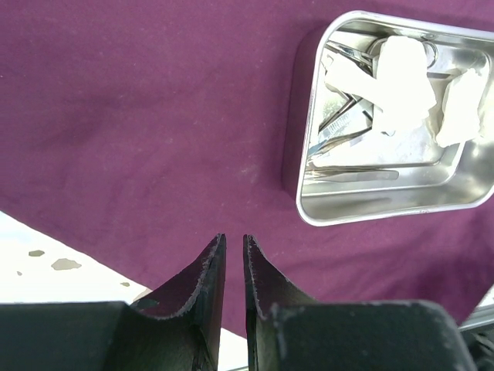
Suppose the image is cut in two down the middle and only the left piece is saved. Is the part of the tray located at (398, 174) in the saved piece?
No
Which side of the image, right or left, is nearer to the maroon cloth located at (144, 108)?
Left
